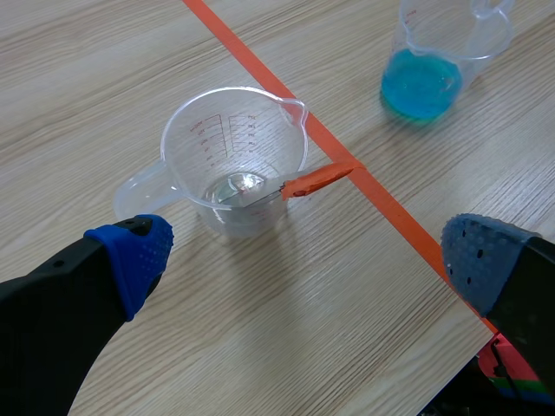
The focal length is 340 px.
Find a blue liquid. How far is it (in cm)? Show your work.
Position in the image: (421, 84)
Opposite edges: (384, 73), (456, 97)
Apparent size = √((456 - 384)² + (97 - 73)²) = 76 px
Real size ≈ 7.1 cm
Distance = focal length · real size / apparent size = 340 · 7.1 / 76 = 31.8 cm
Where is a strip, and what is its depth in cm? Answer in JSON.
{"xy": [386, 204], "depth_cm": 30.2}
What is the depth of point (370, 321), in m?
0.262
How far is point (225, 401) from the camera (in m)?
0.235
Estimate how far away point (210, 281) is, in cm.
26.9
